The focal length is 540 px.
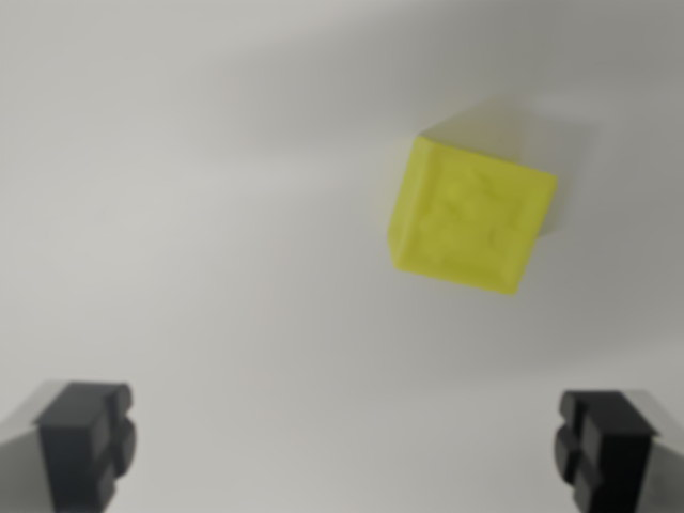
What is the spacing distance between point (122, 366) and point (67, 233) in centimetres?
7.8

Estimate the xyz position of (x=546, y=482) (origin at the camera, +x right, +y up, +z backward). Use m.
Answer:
(0.118, -0.134, -0.327)

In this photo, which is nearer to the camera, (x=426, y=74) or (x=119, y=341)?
(x=426, y=74)

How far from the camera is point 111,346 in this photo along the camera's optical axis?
29.8 cm

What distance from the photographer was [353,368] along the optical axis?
0.303 m

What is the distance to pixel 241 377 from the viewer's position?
304 mm

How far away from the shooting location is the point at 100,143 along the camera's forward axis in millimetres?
265

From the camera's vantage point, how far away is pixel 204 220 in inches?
10.92

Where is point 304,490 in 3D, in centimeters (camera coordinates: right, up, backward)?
(-2.8, -13.9, -32.7)

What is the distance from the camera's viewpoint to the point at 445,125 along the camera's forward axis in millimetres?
263

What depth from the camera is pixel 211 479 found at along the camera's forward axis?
0.324 meters

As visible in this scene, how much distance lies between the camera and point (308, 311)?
293 millimetres

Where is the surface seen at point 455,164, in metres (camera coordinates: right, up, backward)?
(0.042, 0.038, -0.216)

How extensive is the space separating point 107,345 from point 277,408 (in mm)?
100

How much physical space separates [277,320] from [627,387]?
200 mm

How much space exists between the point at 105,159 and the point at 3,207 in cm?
5.9

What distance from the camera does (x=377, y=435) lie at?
1.037 ft

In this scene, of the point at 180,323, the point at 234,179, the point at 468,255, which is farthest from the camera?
the point at 180,323

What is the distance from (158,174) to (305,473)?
19.1 cm

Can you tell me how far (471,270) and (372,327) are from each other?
0.083m

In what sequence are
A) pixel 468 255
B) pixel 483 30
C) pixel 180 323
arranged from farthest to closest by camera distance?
pixel 180 323, pixel 483 30, pixel 468 255

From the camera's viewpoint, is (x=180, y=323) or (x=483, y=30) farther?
(x=180, y=323)
